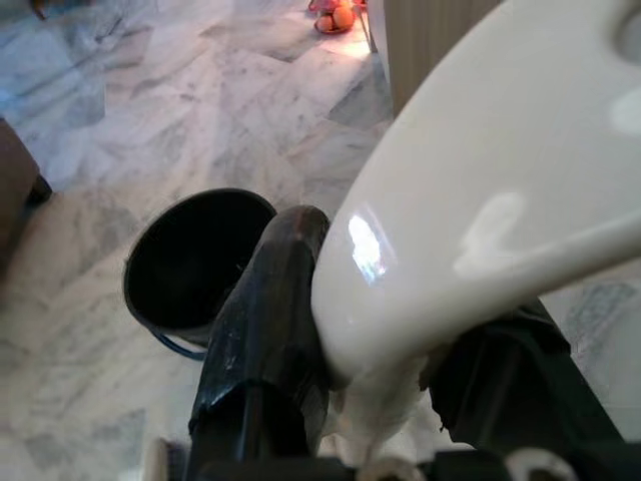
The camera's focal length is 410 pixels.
The point at 103,358 or the point at 608,294, which one's closer? point at 608,294
which is deeper the point at 406,313 or the point at 623,353 point at 623,353
Length of the straight line joining the point at 608,294 and the point at 23,428? (in centimetres) Round it. 126
Which one is closer to the lens, the point at 559,136 or the point at 23,428, in this image? point at 559,136
Quick check: how far is the point at 623,353 from the point at 406,313? (in centimetres) Round it. 88
how far away is the point at 97,429 from the camera in this shot
(in centimetres) Round it. 85
